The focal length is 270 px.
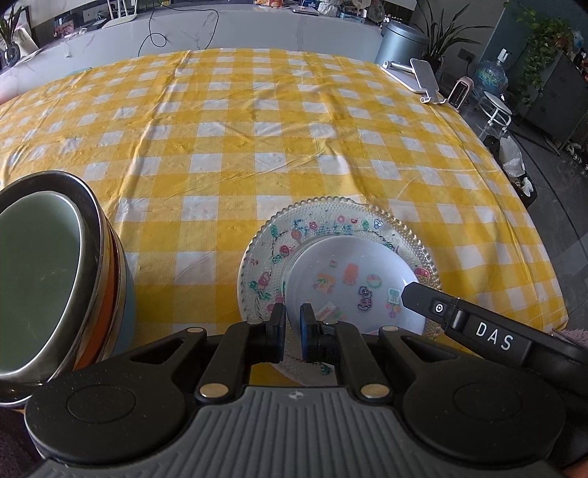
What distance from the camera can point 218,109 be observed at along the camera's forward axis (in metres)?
0.302

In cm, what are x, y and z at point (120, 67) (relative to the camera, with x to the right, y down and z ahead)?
(-33.0, -33.8, 35.8)

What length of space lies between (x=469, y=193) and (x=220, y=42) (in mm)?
1461

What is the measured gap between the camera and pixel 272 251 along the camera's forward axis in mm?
196

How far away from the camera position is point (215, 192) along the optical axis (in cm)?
23.3

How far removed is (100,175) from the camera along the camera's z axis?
0.225 m

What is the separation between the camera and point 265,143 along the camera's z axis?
27.7 centimetres

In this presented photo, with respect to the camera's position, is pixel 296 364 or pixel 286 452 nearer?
pixel 286 452

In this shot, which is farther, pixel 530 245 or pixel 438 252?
pixel 530 245

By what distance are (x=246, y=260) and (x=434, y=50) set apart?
1.986 meters

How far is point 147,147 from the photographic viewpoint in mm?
252

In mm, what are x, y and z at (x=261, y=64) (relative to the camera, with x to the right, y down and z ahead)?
(-56, -309, 393)

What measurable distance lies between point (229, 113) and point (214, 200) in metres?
0.142

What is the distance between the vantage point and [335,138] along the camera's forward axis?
0.991ft

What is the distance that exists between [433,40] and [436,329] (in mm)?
1903

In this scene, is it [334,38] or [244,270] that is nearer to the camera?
[244,270]

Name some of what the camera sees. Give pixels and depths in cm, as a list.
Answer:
- phone stand [422,77]: 40.8 cm

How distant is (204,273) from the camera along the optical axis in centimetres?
19.4
